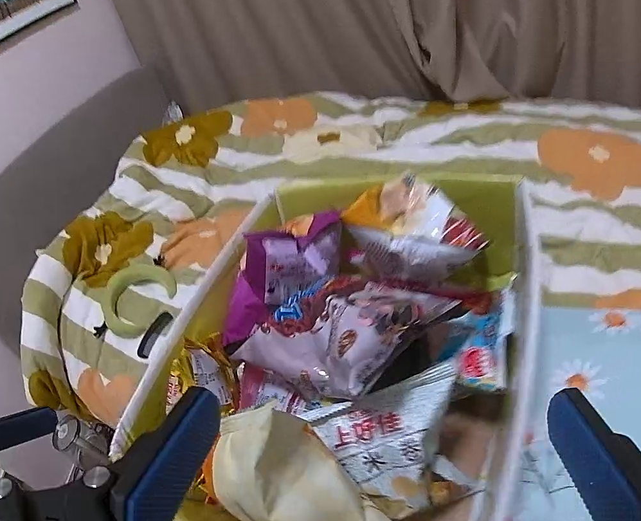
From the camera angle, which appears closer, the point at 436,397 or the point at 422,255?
the point at 436,397

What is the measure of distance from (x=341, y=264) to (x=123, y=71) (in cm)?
141.1

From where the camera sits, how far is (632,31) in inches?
31.25

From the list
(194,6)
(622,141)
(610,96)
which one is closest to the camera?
(622,141)

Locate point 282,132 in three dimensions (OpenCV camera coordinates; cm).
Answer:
(-11.9, -37.3, 112.1)

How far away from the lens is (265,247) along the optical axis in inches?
11.85

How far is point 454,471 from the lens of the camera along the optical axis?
250 mm

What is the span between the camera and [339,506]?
170 millimetres

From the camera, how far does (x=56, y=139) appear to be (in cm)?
101.4

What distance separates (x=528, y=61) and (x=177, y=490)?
1.291m

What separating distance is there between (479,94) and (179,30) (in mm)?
1051

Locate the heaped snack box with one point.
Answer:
(508, 498)

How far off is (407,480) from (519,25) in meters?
1.217

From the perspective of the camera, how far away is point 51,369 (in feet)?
2.336

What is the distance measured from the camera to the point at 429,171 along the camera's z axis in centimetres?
85.6

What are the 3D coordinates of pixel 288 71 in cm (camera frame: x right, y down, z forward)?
(-12.7, -64.9, 125.5)

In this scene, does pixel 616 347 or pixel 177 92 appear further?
pixel 177 92

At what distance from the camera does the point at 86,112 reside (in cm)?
110.4
